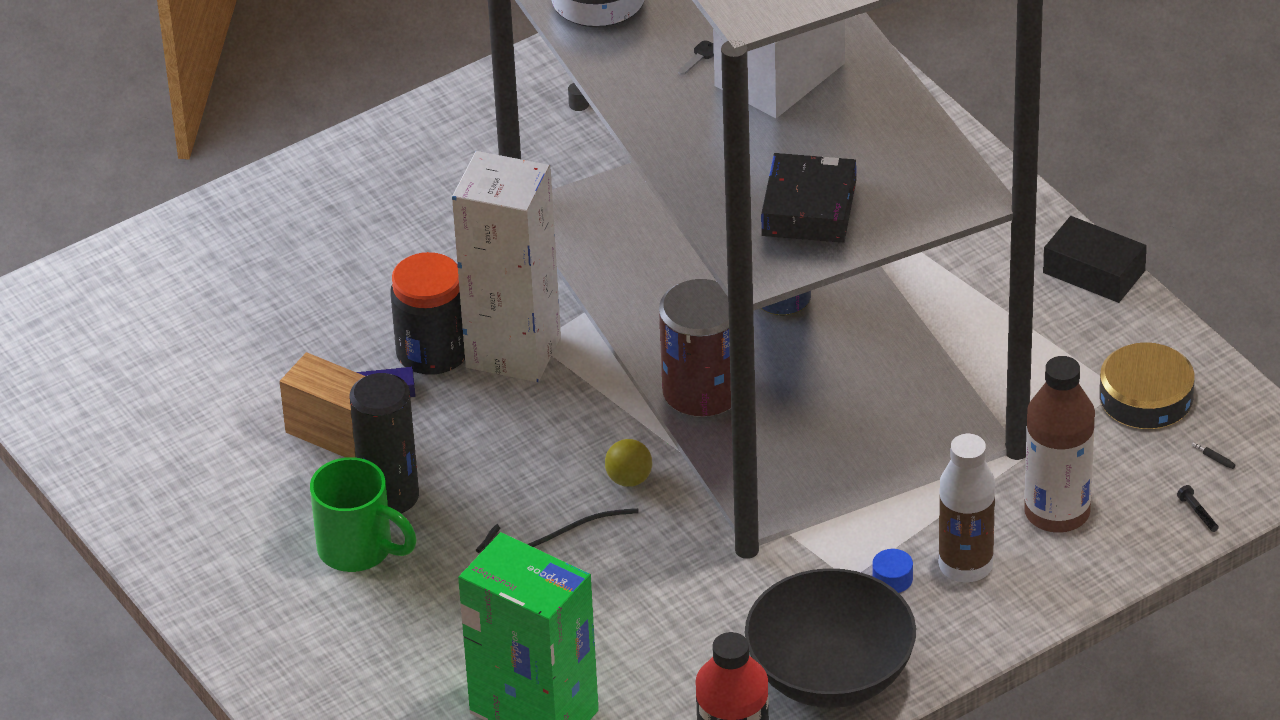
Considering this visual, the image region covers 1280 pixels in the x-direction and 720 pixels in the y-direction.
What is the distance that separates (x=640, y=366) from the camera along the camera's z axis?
174.21 inches

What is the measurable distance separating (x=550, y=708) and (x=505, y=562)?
13.3cm

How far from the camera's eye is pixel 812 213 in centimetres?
410.3

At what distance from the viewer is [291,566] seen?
4268 mm

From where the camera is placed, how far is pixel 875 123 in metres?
4.224

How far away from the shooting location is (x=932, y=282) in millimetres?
4505

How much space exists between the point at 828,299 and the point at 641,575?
38.3cm

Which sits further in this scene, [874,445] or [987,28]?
[987,28]

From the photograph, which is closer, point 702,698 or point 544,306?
point 702,698

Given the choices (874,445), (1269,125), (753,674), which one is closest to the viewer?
(753,674)

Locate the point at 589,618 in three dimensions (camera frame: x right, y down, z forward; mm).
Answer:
(-42, 217, 4045)

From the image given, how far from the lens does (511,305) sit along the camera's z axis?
4.366m

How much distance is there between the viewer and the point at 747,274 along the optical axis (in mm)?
4021

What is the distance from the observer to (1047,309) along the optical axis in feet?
14.678

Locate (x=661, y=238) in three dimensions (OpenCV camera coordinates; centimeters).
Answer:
(2.0, -11.5, 455.0)

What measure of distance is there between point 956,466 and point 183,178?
73.35 inches

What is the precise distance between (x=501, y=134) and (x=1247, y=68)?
1.614 meters
